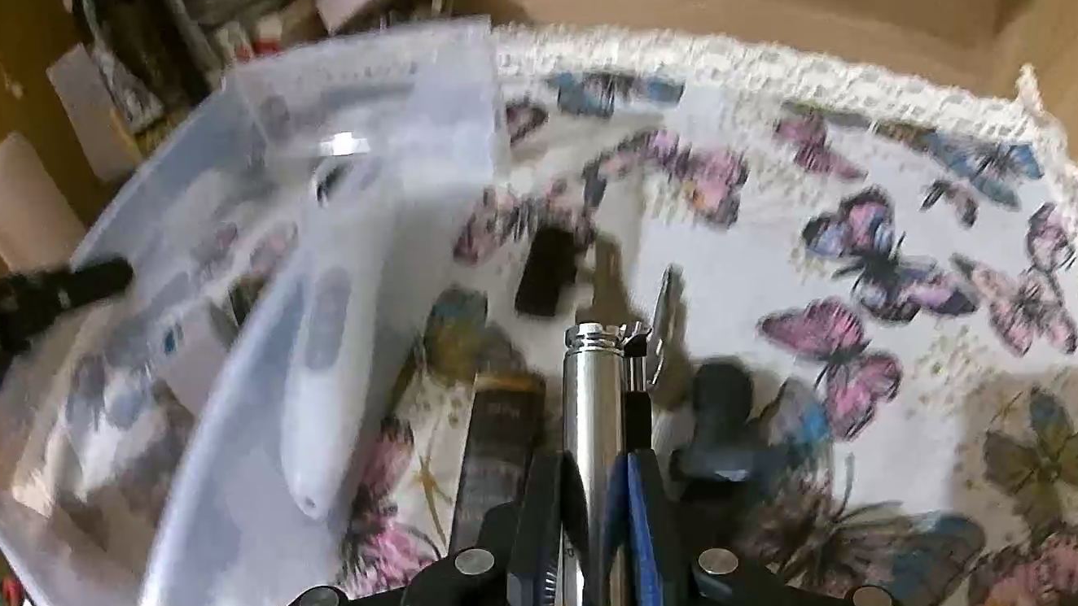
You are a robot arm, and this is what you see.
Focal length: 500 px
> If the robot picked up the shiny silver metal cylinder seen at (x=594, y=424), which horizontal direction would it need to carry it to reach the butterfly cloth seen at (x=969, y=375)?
right
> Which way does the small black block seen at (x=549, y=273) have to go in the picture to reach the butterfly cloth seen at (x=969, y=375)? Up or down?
down
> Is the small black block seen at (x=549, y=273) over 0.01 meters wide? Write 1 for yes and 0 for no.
1
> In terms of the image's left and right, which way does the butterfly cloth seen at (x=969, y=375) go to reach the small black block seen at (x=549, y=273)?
left
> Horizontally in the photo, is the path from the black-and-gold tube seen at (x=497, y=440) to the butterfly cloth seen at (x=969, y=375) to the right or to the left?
right
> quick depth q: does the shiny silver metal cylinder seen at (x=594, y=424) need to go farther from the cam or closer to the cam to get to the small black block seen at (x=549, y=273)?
farther
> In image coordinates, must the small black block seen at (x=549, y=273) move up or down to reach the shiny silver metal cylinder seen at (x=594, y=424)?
down
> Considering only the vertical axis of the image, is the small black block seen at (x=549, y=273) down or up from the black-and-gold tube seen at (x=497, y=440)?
up
